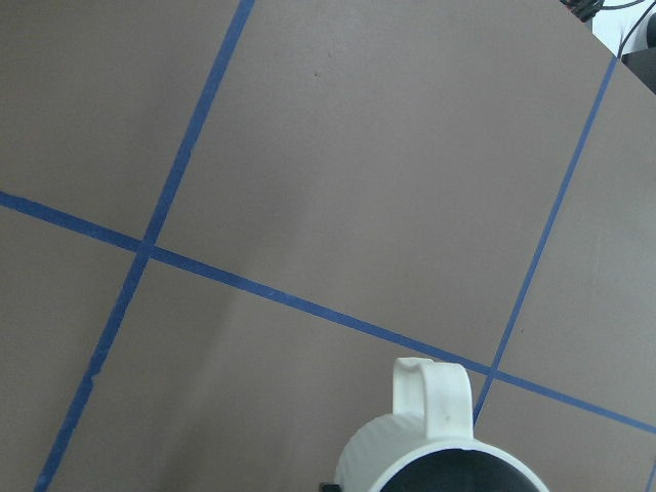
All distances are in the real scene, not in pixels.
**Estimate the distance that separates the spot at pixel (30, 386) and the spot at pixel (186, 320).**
That's roughly 0.115 m.

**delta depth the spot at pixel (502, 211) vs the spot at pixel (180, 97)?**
0.155 m.

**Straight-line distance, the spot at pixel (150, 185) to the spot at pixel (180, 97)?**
It comes to 0.069 m.

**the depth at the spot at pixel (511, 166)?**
About 0.510 m from the camera.

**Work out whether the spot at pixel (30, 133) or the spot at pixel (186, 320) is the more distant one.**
The spot at pixel (186, 320) is further.

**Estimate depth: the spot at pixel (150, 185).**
That's 0.355 m.

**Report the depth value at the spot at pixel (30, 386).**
Maybe 0.336 m.

